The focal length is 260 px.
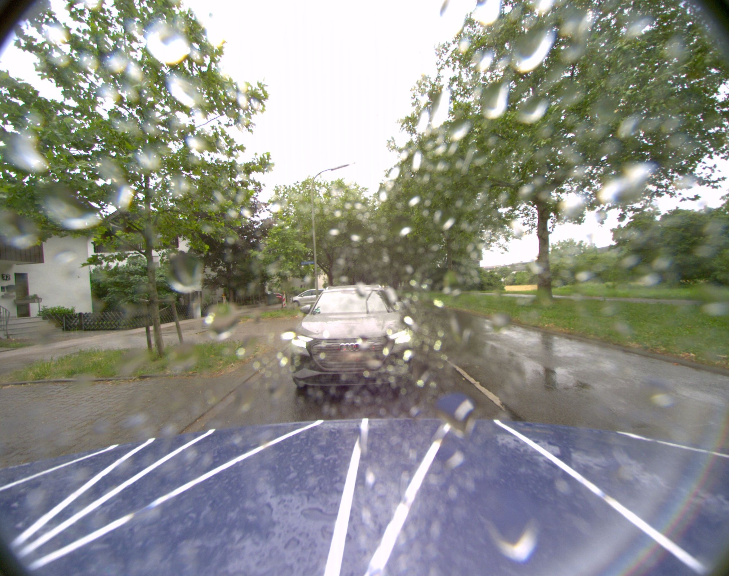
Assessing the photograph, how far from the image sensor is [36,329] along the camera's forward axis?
1115 cm

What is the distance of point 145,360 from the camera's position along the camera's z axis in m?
5.80

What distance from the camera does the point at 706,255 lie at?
18.7 m

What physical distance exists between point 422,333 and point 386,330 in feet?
17.8

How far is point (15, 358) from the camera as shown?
7363mm

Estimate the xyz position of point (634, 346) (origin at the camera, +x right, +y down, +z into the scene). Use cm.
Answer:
(597, 122, 569)

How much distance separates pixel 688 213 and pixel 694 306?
56.9 ft

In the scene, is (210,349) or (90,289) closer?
(210,349)

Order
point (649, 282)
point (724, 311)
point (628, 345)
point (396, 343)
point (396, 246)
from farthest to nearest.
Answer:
1. point (396, 246)
2. point (649, 282)
3. point (724, 311)
4. point (628, 345)
5. point (396, 343)

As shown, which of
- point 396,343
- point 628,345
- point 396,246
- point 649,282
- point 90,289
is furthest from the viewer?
point 396,246

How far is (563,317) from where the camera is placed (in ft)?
30.7

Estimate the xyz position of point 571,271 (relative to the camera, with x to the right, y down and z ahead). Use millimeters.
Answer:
(35737, -3290, 44414)

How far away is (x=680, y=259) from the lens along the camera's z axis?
19863 mm

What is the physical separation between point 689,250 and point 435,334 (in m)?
25.0

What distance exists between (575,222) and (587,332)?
14376mm

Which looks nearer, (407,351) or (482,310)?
(407,351)

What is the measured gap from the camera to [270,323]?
13773 millimetres

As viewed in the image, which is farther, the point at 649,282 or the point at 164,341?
the point at 649,282

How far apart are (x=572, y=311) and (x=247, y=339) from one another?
12092mm

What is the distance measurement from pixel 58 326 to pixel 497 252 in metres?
34.2

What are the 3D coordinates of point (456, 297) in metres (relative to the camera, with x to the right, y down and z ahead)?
(8.12, 0.58, 23.01)

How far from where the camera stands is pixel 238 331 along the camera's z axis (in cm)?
1129

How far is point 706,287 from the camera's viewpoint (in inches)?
730
